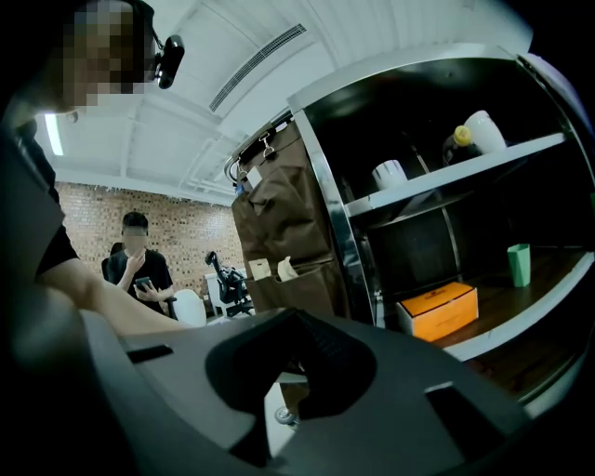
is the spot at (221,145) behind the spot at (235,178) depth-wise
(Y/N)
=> Y
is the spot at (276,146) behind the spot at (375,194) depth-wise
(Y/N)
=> Y
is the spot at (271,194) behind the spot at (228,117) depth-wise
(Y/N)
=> N
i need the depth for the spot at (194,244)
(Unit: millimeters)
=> 2284
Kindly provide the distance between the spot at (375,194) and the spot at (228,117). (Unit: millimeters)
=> 2034
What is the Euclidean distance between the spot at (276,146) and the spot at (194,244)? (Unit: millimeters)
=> 2751
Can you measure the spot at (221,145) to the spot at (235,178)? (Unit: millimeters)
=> 2133
